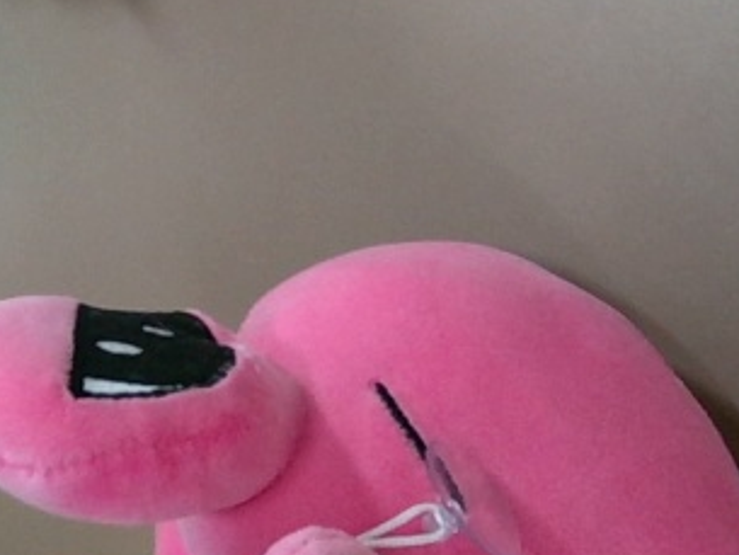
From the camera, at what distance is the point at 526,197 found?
1.066 ft

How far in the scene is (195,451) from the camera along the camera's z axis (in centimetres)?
17.1

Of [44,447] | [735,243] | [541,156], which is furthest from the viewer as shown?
[541,156]

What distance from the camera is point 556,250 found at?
31.6cm

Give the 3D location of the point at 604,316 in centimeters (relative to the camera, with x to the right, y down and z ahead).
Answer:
(6.0, 1.0, 23.8)

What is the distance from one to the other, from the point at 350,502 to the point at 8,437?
0.07m

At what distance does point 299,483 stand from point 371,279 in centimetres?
5.7

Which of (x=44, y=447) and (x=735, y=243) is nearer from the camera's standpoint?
(x=44, y=447)

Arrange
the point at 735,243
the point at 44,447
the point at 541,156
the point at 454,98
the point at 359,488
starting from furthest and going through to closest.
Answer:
the point at 454,98
the point at 541,156
the point at 735,243
the point at 359,488
the point at 44,447

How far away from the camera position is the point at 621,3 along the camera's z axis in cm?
30.9

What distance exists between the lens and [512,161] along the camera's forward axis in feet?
1.08

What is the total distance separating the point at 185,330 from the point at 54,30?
1.288 ft

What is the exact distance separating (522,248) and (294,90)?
0.14 meters

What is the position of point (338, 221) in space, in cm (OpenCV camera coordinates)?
(-1.3, -2.2, 38.1)

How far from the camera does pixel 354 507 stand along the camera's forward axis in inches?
7.17

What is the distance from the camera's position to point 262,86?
0.42 m

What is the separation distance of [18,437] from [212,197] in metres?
0.28

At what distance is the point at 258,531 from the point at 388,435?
3.3 centimetres

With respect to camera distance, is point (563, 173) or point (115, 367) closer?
point (115, 367)

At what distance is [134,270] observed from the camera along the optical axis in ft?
1.52

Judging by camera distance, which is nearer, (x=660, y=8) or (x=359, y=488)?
(x=359, y=488)

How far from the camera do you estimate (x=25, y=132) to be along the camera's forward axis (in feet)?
1.78

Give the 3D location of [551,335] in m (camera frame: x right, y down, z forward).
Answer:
(0.042, 0.014, 0.217)
